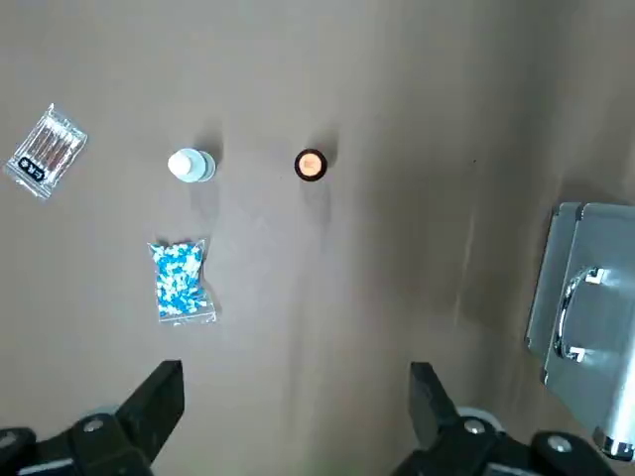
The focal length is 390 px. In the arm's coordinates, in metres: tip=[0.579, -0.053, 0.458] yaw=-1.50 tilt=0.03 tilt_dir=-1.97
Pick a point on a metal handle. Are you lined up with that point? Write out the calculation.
Metal handle: at (591, 275)
Where the gripper would land: (310, 234)
Offset right in the picture ≈ 0.313 m
Offset up in the picture ≈ -0.023 m
Picture right, in the arm's axes = (cos(yaw), sin(yaw)) = (cos(-1.50), sin(-1.50)) = (0.071, -0.997)
Picture up, in the arm's axes = (-sin(yaw), cos(yaw)) = (0.997, 0.071)
Move = offset right × picture right + offset up × picture up = 0.313 × (0.071, -0.997) + (-0.023) × (0.997, 0.071) = (-0.001, -0.314) m
New position = tip + move = (0.579, -0.053) + (-0.001, -0.314) = (0.578, -0.367) m
Length of the move = √((-0.001)² + (-0.314)²) = 0.314 m
Lined up (within 0.02 m)? 0.314 ≥ 0.02, so no
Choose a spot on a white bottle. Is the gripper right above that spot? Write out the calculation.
White bottle: at (190, 166)
Where the gripper would land: (310, 234)
Offset right in the picture ≈ -0.153 m
Offset up in the picture ≈ 0.102 m
Picture right, in the arm's axes = (cos(yaw), sin(yaw)) = (cos(-1.50), sin(-1.50)) = (0.071, -0.997)
Picture up, in the arm's axes = (-sin(yaw), cos(yaw)) = (0.997, 0.071)
Move = offset right × picture right + offset up × picture up = -0.153 × (0.071, -0.997) + 0.102 × (0.997, 0.071) = (0.091, 0.160) m
New position = tip + move = (0.579, -0.053) + (0.091, 0.160) = (0.670, 0.107) m
Length of the move = √(0.091² + 0.160²) = 0.184 m
Lined up (within 0.02 m)? 0.184 ≥ 0.02, so no
